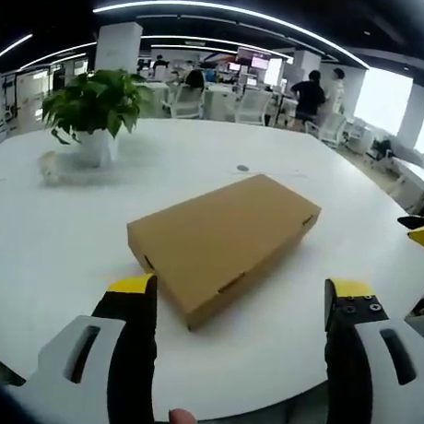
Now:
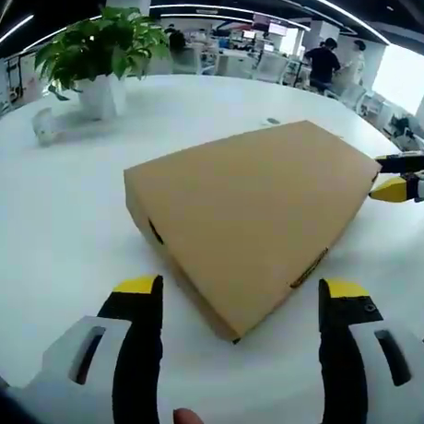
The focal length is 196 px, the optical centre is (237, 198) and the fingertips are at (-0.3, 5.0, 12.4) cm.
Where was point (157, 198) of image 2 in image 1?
[149, 243]
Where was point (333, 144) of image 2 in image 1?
[281, 195]
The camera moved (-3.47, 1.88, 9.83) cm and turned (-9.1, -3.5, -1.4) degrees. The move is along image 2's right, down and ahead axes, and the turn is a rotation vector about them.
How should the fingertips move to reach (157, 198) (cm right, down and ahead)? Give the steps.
In image 1: (149, 243)
Lens distortion: too large to triangulate
Estimated depth ≈ 13.5 cm
Right of the camera ≈ -5.8 cm
Down from the camera ≈ 0.0 cm
From the fingertips = (right, down, depth) − fingertips = (-5.8, 0.0, 13.5) − (-0.3, 5.0, 12.4) = (-5.5, -5.0, 1.1) cm
Is that point where the fingertips would close? no
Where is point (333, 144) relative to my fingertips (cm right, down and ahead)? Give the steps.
In image 1: (281, 195)
Lens distortion: too large to triangulate
Estimated depth ≈ 24.5 cm
Right of the camera ≈ 13.5 cm
Down from the camera ≈ -7.6 cm
From the fingertips = (right, down, depth) − fingertips = (13.5, -7.6, 24.5) − (-0.3, 5.0, 12.4) = (13.8, -12.6, 12.1) cm
Is that point where the fingertips would close? no
